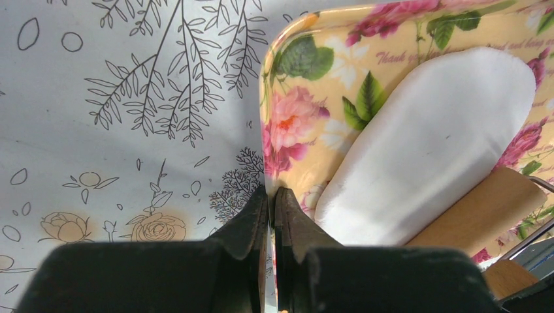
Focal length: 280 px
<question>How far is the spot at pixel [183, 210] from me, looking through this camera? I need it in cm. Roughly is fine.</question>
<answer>14</answer>
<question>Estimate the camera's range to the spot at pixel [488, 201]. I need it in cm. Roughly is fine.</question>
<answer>18</answer>
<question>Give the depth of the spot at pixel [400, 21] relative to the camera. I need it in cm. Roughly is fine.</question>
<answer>12</answer>
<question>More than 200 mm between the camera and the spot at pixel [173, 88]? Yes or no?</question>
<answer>No</answer>
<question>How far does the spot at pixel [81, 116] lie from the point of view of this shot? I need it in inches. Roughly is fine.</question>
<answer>4</answer>
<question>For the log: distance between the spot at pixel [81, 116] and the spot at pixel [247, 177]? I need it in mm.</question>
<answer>74</answer>
